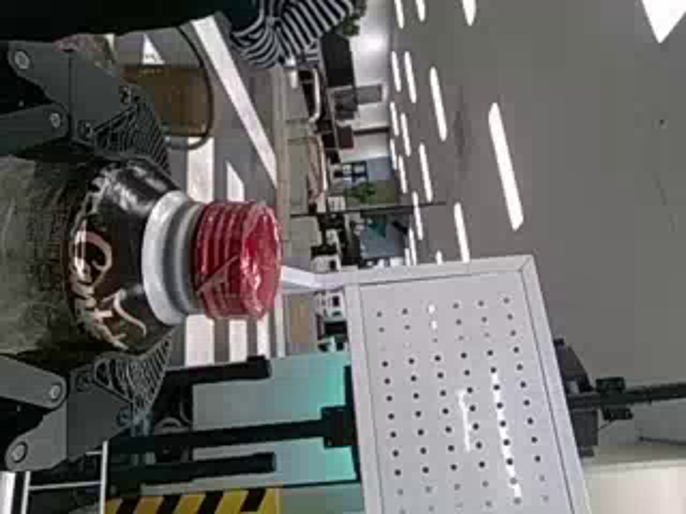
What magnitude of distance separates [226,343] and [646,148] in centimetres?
340.7

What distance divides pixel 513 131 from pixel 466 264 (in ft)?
14.652

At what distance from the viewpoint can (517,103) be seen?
4354 millimetres

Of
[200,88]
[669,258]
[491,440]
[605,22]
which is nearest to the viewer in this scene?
[491,440]

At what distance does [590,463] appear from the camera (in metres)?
1.962

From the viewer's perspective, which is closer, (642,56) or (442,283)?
(442,283)

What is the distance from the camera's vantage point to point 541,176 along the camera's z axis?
12.918 feet

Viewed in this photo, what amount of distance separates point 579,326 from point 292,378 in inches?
90.11

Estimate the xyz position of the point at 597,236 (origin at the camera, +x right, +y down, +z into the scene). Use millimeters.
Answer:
(1696, -137, 3113)

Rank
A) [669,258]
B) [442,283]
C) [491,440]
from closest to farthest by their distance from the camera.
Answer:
[491,440] → [442,283] → [669,258]

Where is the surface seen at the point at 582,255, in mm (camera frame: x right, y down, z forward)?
(1692, -8, 3303)

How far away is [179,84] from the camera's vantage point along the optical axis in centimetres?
177.3

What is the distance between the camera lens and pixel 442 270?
1.538 ft

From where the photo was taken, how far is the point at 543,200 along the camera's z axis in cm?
389.3

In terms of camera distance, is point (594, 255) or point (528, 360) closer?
point (528, 360)

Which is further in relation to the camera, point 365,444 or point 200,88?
point 200,88

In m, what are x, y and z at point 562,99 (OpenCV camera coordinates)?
(1.670, -1.199, 3.532)

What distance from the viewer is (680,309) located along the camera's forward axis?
7.765 ft

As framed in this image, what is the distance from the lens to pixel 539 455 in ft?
1.360

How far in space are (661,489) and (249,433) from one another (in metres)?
1.675

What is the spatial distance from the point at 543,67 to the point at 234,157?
3163 millimetres

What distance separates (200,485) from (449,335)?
202.6 cm

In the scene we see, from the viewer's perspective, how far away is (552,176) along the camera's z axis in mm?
3739
